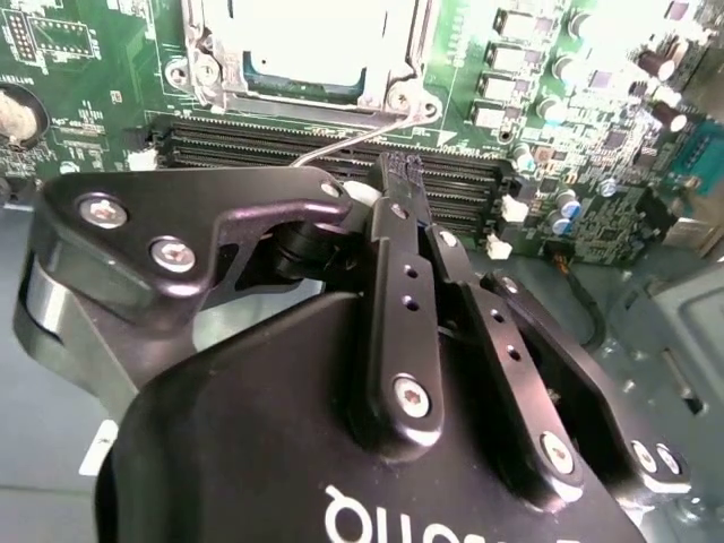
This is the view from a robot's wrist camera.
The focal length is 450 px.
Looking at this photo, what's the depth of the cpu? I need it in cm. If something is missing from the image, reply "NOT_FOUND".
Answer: Approximately 14.8 centimetres.
